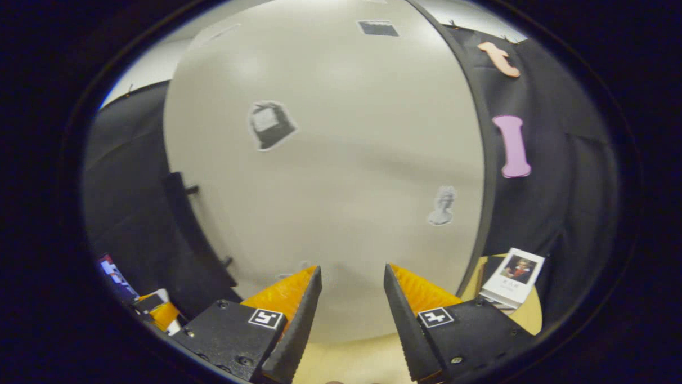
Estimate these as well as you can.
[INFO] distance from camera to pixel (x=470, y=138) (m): 0.133
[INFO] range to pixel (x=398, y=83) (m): 0.121
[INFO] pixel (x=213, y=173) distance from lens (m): 0.143
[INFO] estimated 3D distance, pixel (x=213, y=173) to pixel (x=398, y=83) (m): 0.191
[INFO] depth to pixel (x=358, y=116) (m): 0.131
